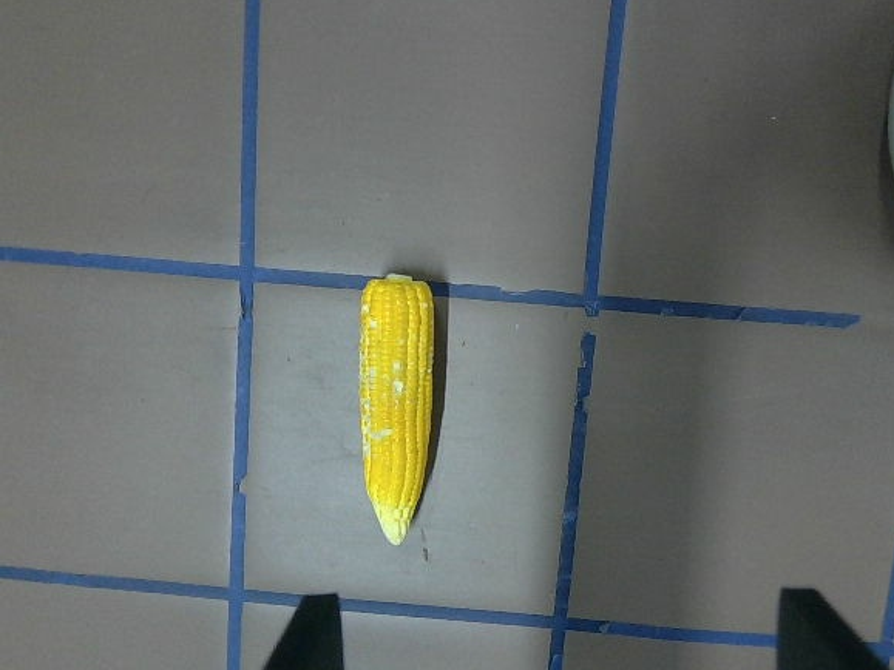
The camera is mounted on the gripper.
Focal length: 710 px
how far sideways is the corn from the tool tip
7.9 cm to the left.

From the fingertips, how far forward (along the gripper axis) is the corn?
Roughly 31.8 cm.

